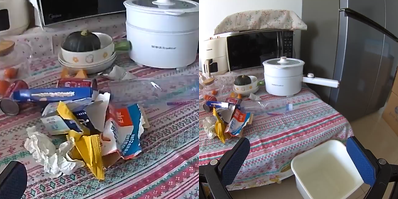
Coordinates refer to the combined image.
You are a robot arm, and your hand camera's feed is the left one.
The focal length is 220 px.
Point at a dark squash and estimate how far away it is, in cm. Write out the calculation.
Location: (81, 41)
Opposite edges: (64, 41), (100, 40)
Size in the image = sqrt((100 - 64)^2 + (41 - 40)^2) = 36 px
Real size ≈ 9.7 cm
Depth = focal length * real size / size in the image = 220 * 9.7 / 36 = 59.3 cm
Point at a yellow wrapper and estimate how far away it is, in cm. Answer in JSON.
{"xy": [91, 148], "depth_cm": 29.0}
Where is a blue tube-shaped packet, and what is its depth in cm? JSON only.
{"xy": [55, 94], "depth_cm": 40.7}
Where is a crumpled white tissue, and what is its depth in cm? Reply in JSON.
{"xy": [48, 150], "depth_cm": 30.9}
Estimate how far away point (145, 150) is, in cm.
37.3
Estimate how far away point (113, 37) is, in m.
0.770
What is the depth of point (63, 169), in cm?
29.7
